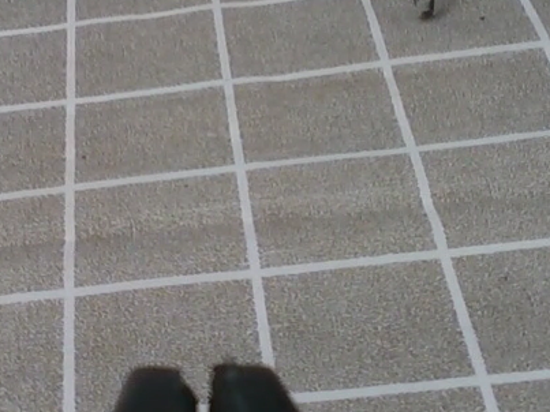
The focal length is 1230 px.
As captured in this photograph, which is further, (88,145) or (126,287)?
(88,145)

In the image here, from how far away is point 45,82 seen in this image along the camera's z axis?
372 millimetres

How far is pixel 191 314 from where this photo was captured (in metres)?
0.30

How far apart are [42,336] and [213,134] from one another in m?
0.08

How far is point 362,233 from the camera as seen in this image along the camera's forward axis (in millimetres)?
322

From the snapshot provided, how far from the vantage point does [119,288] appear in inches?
12.25

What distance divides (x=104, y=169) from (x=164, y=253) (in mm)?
37

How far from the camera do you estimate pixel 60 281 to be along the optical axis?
0.31 m

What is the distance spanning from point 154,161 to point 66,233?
0.04 meters

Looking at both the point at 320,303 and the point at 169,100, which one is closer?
the point at 320,303

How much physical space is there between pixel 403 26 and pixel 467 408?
14.2 centimetres

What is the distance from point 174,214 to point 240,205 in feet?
0.06

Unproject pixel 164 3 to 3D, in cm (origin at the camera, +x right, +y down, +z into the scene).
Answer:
(-3.6, -6.7, 40.0)

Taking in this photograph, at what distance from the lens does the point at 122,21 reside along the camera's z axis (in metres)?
0.39

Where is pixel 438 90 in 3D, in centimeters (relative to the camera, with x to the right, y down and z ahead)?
(4.7, -3.4, 36.1)

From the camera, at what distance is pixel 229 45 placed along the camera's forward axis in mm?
381

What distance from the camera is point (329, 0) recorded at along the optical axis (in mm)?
396

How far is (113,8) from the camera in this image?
15.70 inches

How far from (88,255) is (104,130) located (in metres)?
0.05

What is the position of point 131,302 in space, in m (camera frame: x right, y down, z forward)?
(-0.036, 0.024, 0.308)
